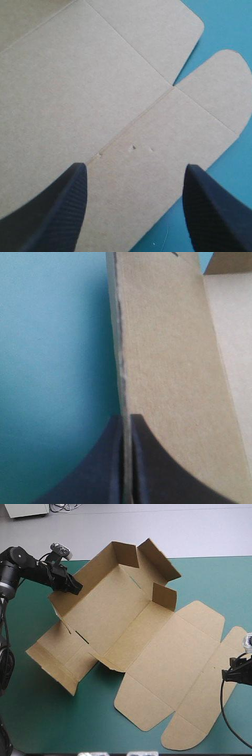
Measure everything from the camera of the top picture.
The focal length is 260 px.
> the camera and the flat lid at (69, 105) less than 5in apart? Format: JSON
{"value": false}
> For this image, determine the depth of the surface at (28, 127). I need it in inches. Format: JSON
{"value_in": 12.2}
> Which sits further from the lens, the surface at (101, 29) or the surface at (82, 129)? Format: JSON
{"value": "surface at (101, 29)"}
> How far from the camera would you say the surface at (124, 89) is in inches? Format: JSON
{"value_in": 12.9}
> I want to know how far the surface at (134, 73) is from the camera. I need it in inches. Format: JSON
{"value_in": 13.3}
